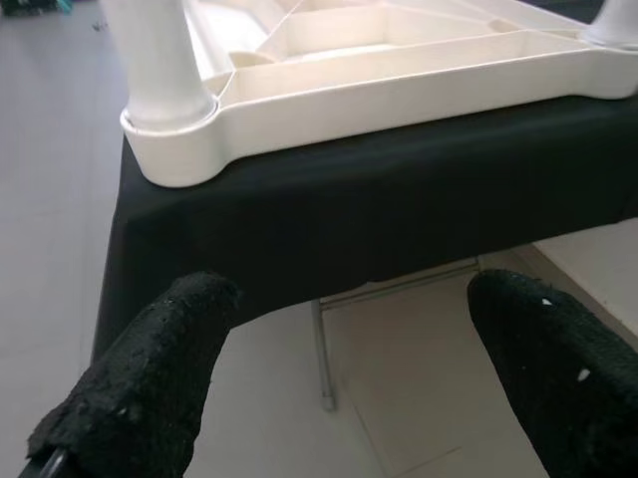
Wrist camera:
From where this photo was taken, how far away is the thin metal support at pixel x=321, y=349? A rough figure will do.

Around 0.81 metres.

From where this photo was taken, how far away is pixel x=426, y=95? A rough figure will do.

Around 0.24 metres.

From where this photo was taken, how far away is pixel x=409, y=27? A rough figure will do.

Around 0.36 metres.

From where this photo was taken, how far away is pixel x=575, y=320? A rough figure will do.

Around 0.07 metres.

